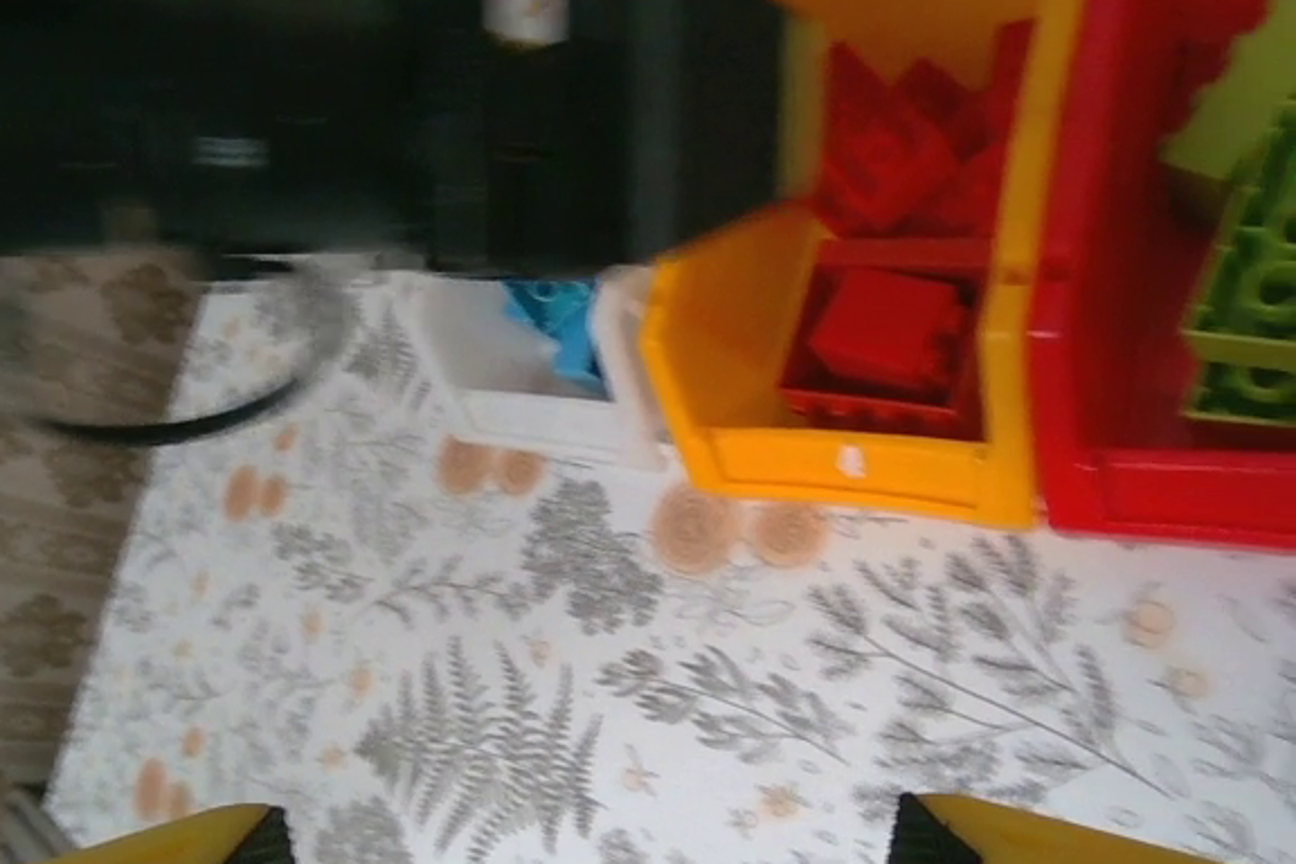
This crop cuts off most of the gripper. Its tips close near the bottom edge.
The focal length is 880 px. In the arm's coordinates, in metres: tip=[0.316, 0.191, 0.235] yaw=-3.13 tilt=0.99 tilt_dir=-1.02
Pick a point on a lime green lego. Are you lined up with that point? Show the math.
Lime green lego: at (1229, 122)
Spot straight below the gripper: (1054, 828)
Error right in the image ≈ 0.087 m
Error up in the image ≈ 0.181 m
Image right, in the arm's axes = (cos(yaw), sin(yaw)) = (cos(-3.13), sin(-3.13)) = (-1.000, -0.012)
Image up, in the arm's axes = (-sin(yaw), cos(yaw)) = (0.012, -1.000)
Move = error right × image right + error up × image up = 0.087 × (-1.000, -0.012) + 0.181 × (0.012, -1.000) = (-0.085, -0.182) m
New position = tip + move = (0.316, 0.191) + (-0.085, -0.182) = (0.231, 0.009) m
Length of the move = √((-0.085)² + (-0.182)²) = 0.201 m
Lined up (within 0.02 m)? 0.201 ≥ 0.02, so no
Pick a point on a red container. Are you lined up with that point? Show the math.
Red container: at (1128, 471)
Spot straight below the gripper: (1054, 828)
Error right in the image ≈ 0.044 m
Error up in the image ≈ 0.085 m
Image right, in the arm's axes = (cos(yaw), sin(yaw)) = (cos(-3.13), sin(-3.13)) = (-1.000, -0.012)
Image up, in the arm's axes = (-sin(yaw), cos(yaw)) = (0.012, -1.000)
Move = error right × image right + error up × image up = 0.044 × (-1.000, -0.012) + 0.085 × (0.012, -1.000) = (-0.043, -0.086) m
New position = tip + move = (0.316, 0.191) + (-0.043, -0.086) = (0.273, 0.105) m
Length of the move = √((-0.043)² + (-0.086)²) = 0.096 m
Lined up (within 0.02 m)? 0.096 ≥ 0.02, so no
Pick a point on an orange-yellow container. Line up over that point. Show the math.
Orange-yellow container: at (723, 313)
Spot straight below the gripper: (1054, 828)
Error right in the image ≈ -0.066 m
Error up in the image ≈ 0.177 m
Image right, in the arm's axes = (cos(yaw), sin(yaw)) = (cos(-3.13), sin(-3.13)) = (-1.000, -0.012)
Image up, in the arm's axes = (-sin(yaw), cos(yaw)) = (0.012, -1.000)
Move = error right × image right + error up × image up = -0.066 × (-1.000, -0.012) + 0.177 × (0.012, -1.000) = (0.068, -0.176) m
New position = tip + move = (0.316, 0.191) + (0.068, -0.176) = (0.384, 0.015) m
Length of the move = √(0.068² + (-0.176)²) = 0.189 m
Lined up before moving (within 0.02 m)? 0.189 ≥ 0.02, so no
